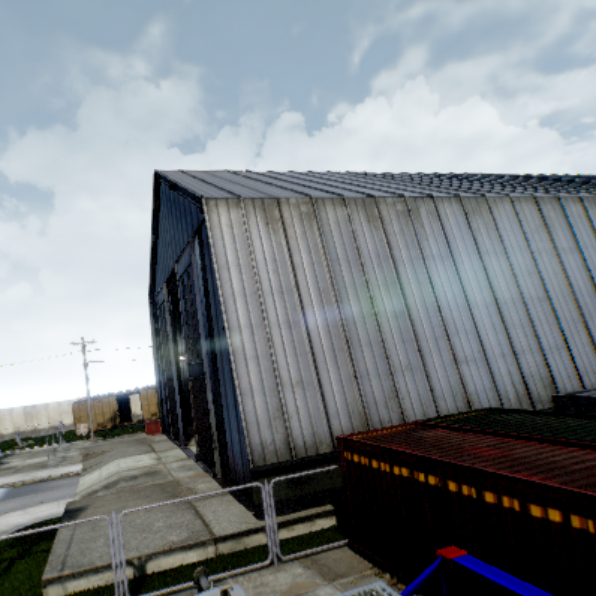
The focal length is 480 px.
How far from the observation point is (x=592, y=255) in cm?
2365

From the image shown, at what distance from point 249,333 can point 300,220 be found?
514 cm

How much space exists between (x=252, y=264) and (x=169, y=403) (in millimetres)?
19629

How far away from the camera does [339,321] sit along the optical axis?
17.5 metres

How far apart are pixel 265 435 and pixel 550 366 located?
12.4 metres

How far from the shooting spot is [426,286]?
19.5 metres

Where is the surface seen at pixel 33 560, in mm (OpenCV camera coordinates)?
(-8159, 8106, 13763)

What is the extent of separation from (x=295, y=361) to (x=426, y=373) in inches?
200

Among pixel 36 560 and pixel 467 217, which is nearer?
pixel 36 560

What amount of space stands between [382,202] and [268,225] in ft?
17.4

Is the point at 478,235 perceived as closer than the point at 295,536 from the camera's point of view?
No

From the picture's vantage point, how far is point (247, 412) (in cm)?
1509

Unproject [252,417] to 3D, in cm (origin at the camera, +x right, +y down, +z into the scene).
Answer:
(-149, 384, 1508)

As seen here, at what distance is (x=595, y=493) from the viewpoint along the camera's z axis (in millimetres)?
6268

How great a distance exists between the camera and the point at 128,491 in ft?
63.2

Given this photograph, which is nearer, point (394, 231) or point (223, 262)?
point (223, 262)

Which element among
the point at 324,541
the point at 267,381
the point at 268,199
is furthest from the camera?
the point at 268,199

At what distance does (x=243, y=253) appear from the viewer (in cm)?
1728

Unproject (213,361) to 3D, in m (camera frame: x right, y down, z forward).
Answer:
(-3.41, 2.57, 18.84)

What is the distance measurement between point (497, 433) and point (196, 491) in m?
12.0

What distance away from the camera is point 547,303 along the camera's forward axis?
70.4ft

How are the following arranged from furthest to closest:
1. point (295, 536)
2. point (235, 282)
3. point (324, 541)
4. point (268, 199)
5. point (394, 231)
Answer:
point (394, 231) → point (268, 199) → point (235, 282) → point (295, 536) → point (324, 541)

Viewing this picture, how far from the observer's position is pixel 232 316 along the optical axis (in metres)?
16.2
